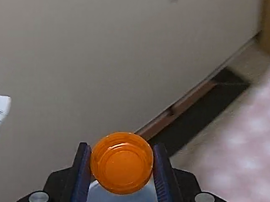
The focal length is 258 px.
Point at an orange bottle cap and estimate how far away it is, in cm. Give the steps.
Location: (121, 167)
Endpoints: (121, 131), (121, 194)
Span in the image = 194 - 131 = 63 px
Actual span ≈ 3.0 cm
Depth = focal length * actual span / span in the image = 258 * 3.0 / 63 = 12.3 cm
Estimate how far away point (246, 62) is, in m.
1.121
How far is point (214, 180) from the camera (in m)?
0.166
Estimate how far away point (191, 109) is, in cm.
104.0
